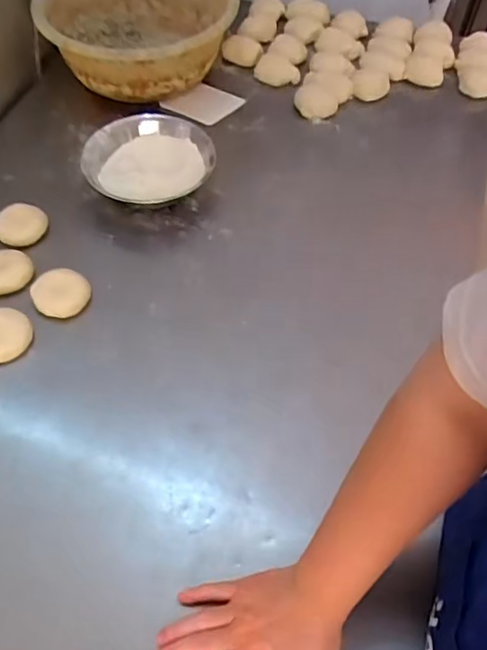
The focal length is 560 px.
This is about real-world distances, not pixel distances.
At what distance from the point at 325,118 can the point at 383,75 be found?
0.501 feet

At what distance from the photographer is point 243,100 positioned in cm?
101.2

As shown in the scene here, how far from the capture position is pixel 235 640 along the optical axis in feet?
1.567

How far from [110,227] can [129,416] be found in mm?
311

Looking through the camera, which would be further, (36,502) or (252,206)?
(252,206)

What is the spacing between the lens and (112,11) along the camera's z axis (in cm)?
115.7

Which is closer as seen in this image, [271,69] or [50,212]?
[50,212]

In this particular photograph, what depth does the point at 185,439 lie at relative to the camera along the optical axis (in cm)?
63.5

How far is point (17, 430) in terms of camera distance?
63.4 centimetres

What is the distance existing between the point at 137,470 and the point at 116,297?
0.246 m

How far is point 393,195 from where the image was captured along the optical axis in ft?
3.382

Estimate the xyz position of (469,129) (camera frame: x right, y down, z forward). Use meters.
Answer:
(0.400, -0.345, 1.037)

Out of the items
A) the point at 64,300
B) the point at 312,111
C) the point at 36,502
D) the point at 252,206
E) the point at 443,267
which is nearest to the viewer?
the point at 36,502

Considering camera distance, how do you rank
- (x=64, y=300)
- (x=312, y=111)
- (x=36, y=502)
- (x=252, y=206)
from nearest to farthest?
(x=36, y=502) < (x=64, y=300) < (x=252, y=206) < (x=312, y=111)

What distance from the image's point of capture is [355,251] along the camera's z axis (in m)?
1.071

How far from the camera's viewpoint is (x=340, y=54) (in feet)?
3.452

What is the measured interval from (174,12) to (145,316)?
0.685 metres

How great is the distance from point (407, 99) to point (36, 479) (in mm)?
884

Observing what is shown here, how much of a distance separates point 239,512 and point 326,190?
1.919 feet

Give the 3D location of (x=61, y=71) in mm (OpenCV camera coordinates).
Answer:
(-324, -449, 1019)

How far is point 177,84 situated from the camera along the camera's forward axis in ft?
3.170

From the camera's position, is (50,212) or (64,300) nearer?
(64,300)

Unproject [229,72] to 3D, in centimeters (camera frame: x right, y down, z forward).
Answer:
(-2.7, -45.9, 105.7)
